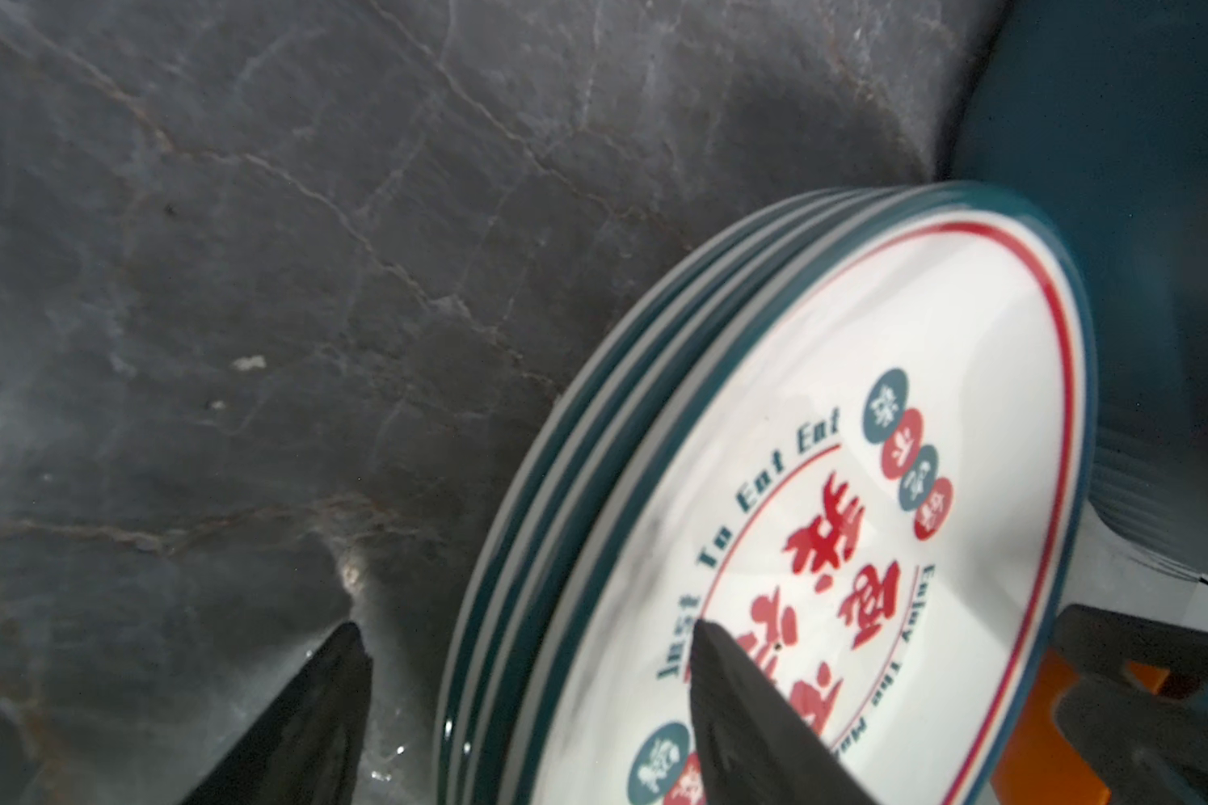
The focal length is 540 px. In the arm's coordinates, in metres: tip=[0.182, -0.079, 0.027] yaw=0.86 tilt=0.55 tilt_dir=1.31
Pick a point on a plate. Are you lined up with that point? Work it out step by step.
Plate: pixel (840, 504)
Where the gripper would land: (470, 568)
Error right in the image: about 0.092 m
Error up in the image: about 0.001 m
Image right, in the arm's axes = (cos(yaw), sin(yaw)) = (cos(0.86), sin(0.86)) = (0.652, 0.758)
Image up, in the arm's axes = (-sin(yaw), cos(yaw)) = (-0.758, 0.652)
Move = error right * image right + error up * image up = 0.092 * (0.652, 0.758) + 0.001 * (-0.758, 0.652) = (0.059, 0.070) m
Goal = tip + move = (0.182, -0.079) + (0.059, 0.070) = (0.241, -0.009) m
Distance to move = sqrt(0.059^2 + 0.070^2) = 0.092 m
Lined up (within 0.02 m)? 0.092 >= 0.02, so no
